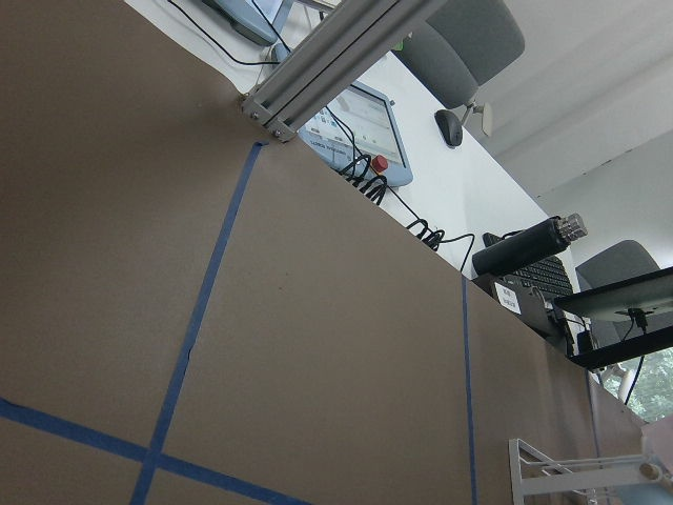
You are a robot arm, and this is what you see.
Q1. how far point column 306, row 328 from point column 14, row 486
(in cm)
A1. Approx. 27.0 cm.

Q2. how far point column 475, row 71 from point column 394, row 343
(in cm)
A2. Approx. 180.2 cm.

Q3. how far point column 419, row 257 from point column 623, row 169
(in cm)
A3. Approx. 180.9 cm.

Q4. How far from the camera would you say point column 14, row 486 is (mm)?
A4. Approx. 279 mm.

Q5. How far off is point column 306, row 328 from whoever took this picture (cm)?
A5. Approx. 49.2 cm.

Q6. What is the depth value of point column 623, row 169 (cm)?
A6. Approx. 208.9 cm.

